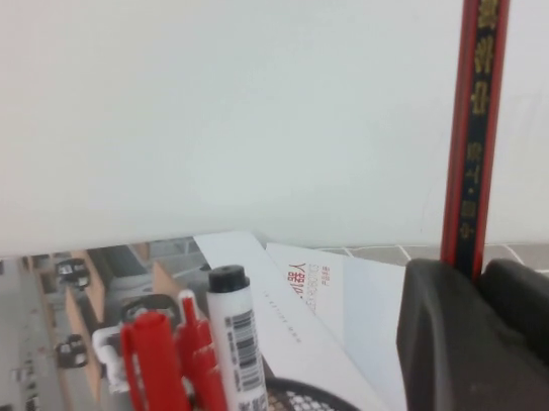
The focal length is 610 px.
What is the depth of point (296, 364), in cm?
35.4
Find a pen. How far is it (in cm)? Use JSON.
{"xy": [475, 98], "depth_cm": 10.5}
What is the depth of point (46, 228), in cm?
45.8
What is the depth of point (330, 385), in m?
0.34
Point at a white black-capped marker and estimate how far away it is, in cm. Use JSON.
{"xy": [236, 329], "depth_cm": 21.4}
